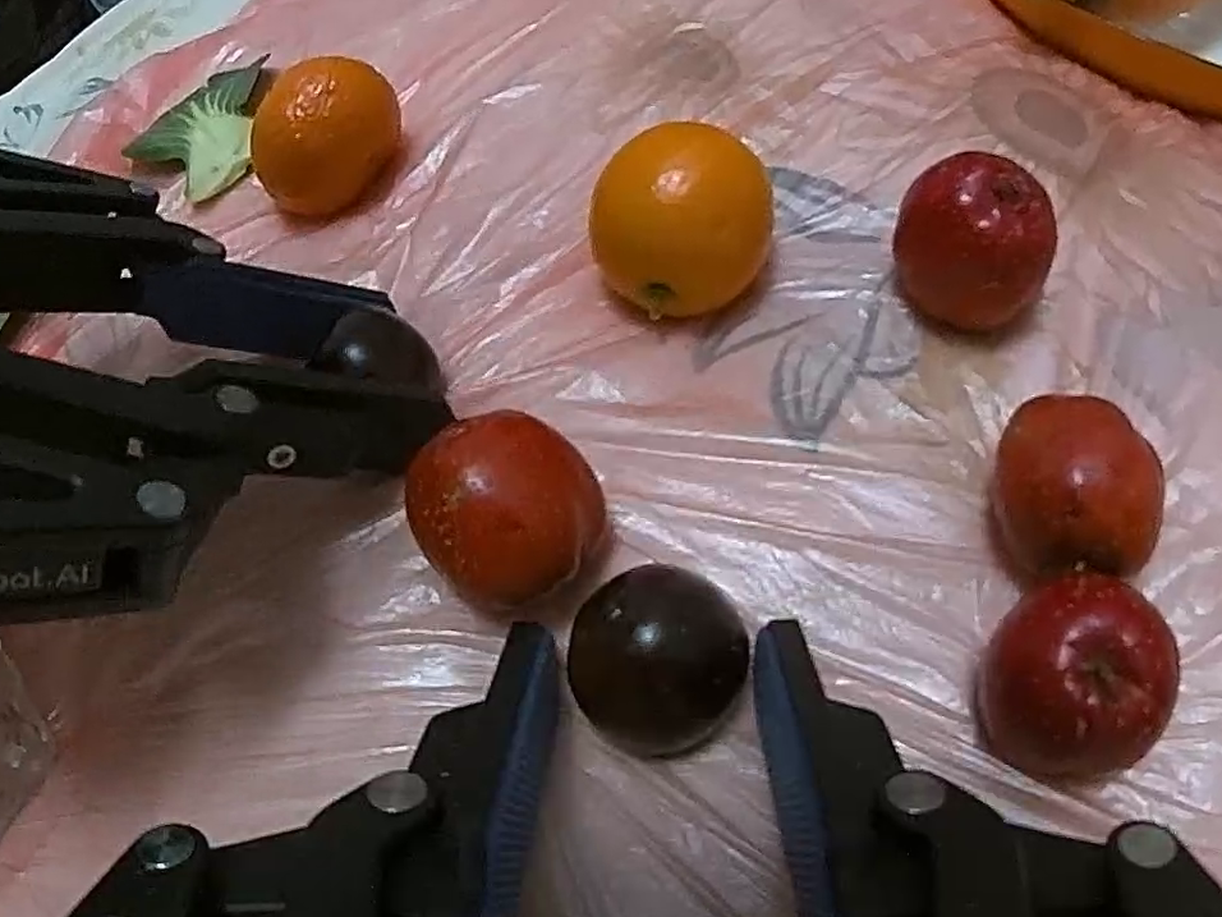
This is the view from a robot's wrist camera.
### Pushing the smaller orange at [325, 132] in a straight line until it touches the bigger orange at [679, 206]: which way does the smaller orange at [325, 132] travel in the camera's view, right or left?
Right

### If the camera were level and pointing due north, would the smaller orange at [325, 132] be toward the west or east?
West

